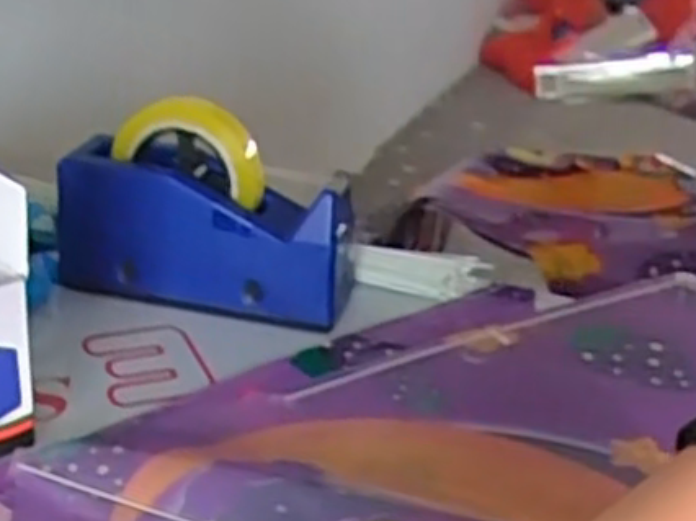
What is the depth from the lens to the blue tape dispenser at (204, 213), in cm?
70.9
